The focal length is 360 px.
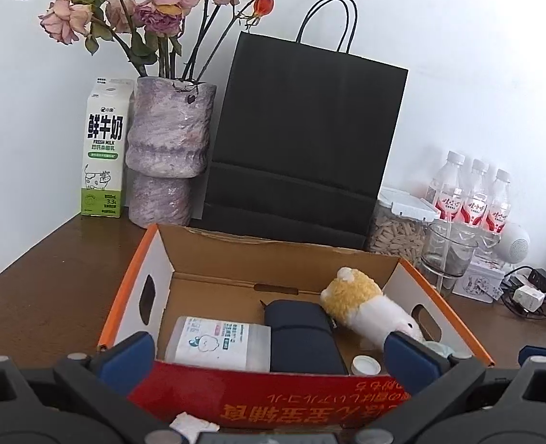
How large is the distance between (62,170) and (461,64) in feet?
2.65

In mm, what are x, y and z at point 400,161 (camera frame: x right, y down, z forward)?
(234, -113, 628)

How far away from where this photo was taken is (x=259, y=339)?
29.1 centimetres

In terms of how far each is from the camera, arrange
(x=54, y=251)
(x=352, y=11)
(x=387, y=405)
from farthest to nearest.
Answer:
(x=352, y=11) > (x=54, y=251) > (x=387, y=405)

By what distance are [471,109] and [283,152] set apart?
1.264ft

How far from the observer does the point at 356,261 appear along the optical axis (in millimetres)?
462

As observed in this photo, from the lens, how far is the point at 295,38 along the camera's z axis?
55.7 centimetres

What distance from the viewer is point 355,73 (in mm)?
481

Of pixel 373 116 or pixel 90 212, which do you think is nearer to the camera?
pixel 373 116

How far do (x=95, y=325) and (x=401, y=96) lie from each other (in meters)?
0.49

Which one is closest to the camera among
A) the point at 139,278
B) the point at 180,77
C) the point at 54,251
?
the point at 139,278

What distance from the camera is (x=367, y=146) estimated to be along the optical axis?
1.659ft

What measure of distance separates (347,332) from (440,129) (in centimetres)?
43.6

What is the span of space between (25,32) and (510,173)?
3.453 ft

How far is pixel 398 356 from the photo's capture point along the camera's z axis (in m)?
0.12

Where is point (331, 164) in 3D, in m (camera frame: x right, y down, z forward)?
(0.087, -0.085, 0.521)

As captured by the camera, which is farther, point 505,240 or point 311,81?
point 505,240

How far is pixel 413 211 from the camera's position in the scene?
53.2 centimetres

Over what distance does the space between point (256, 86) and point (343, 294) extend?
1.032 feet

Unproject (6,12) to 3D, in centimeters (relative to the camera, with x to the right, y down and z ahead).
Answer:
(-58.1, -47.8, 52.5)

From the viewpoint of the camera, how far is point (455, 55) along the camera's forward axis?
21.90 inches

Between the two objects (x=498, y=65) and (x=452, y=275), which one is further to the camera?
(x=498, y=65)

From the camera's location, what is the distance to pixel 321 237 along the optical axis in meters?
0.56
